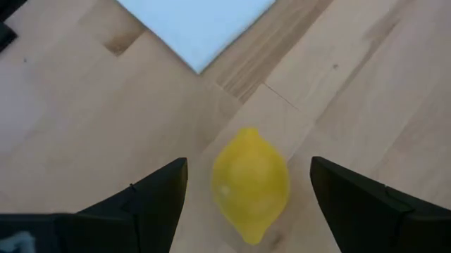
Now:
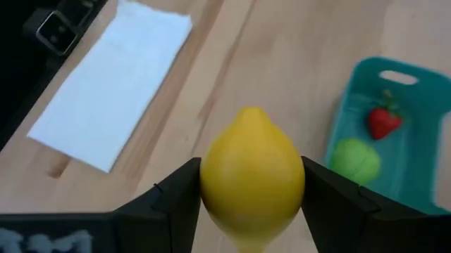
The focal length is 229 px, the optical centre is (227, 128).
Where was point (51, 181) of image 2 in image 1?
[108, 57]
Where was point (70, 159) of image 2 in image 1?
[143, 32]
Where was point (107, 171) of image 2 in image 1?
[197, 72]
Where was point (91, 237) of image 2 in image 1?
on the gripper
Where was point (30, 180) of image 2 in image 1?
[79, 43]
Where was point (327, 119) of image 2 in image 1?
out of view
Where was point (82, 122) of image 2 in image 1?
out of view
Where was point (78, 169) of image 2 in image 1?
[153, 52]
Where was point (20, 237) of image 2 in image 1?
on the gripper
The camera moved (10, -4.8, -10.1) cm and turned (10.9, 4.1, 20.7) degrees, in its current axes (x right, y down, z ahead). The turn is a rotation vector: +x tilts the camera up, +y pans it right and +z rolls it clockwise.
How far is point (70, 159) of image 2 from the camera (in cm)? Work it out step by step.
In image 1: (143, 32)
Lens distortion: small
Corrected for the turn = (143, 32) rotated by (-10.9, -4.1, -20.7) degrees = (108, 114)
Disparity in y = 114 - 159 = -45 px
Pixels from centre = 114 - 128 = -14 px
Depth = (focal length * move down - pixels from centre * move ahead) / disparity = (229 * (-4.8) - (-14) * (-10.1)) / (-45) = (-1099.2 - 141.4) / (-45) = -1240.6 / (-45) = 27.6 cm
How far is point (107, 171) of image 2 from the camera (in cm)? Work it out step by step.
In image 1: (197, 72)
Lens distortion: small
Corrected for the turn = (197, 72) rotated by (-10.9, -4.1, -20.7) degrees = (171, 132)
Disparity in x = 171 - 107 = 64 px
Pixels from centre = 171 - 227 = -56 px
Depth = (focal length * move right - pixels from centre * move ahead) / disparity = (229 * 10 - (-56) * (-10.1)) / 64 = (2290 - 565.6) / 64 = 1724.4 / 64 = 26.9 cm
